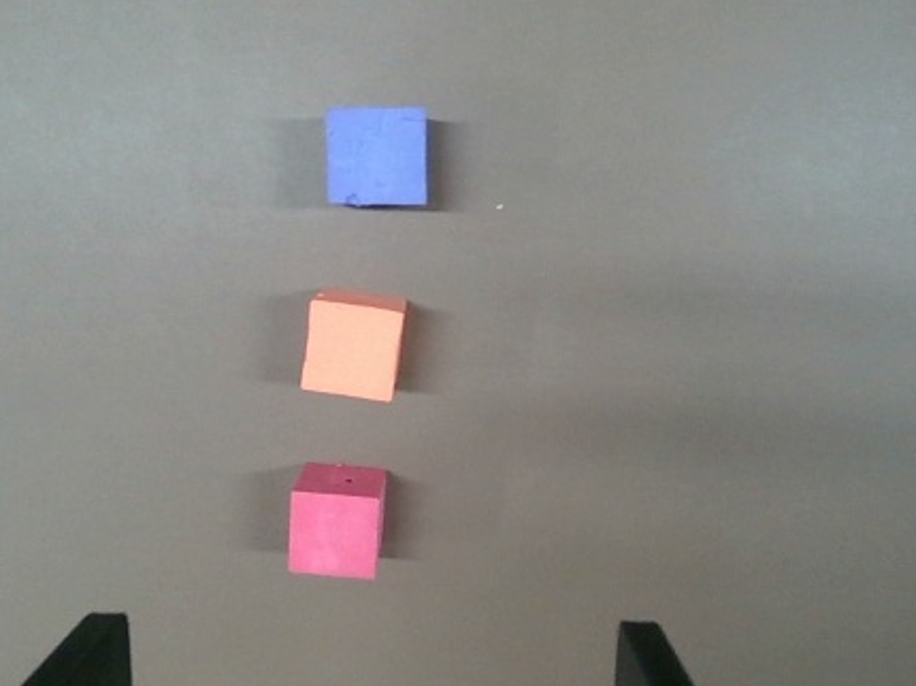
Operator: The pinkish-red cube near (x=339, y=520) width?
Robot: Approximately 2.6 inches
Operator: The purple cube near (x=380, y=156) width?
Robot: Approximately 2.6 inches
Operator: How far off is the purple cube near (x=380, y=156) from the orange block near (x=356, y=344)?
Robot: Approximately 4.7 inches
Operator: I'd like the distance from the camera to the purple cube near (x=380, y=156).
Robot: Approximately 20.2 inches
